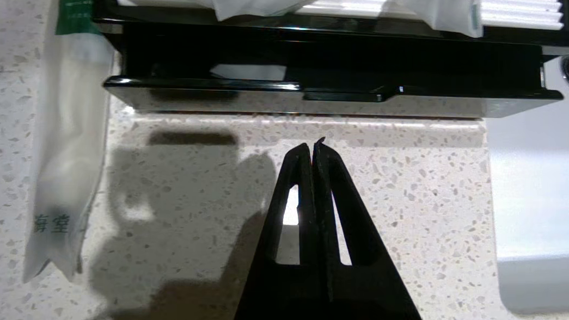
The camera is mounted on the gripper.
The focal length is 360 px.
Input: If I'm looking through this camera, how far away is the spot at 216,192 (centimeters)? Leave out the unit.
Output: 20.4
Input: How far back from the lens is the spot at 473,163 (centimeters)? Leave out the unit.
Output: 23.0
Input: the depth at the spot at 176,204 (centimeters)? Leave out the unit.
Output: 20.1
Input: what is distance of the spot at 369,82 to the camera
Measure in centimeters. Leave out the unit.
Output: 19.8
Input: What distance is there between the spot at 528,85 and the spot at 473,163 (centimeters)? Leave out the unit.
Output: 6.1
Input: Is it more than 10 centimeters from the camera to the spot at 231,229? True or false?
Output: True
